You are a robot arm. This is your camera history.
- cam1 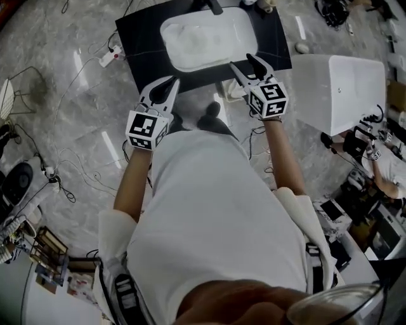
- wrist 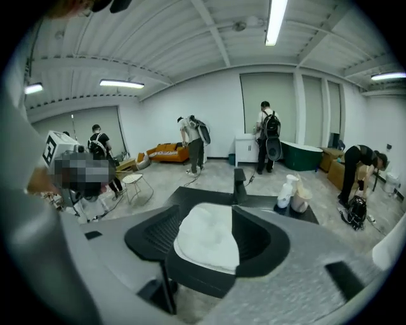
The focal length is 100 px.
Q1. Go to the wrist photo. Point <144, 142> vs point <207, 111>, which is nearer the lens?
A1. point <207, 111>

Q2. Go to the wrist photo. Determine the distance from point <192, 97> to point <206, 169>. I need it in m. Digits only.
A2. 2.36

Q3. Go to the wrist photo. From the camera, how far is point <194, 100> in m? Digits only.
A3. 2.86

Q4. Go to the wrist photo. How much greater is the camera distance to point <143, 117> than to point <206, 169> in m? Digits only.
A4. 1.17

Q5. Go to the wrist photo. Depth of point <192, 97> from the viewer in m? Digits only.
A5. 2.85

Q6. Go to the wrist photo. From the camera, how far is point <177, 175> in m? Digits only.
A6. 2.56

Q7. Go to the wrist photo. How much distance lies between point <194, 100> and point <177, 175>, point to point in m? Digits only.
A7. 2.46

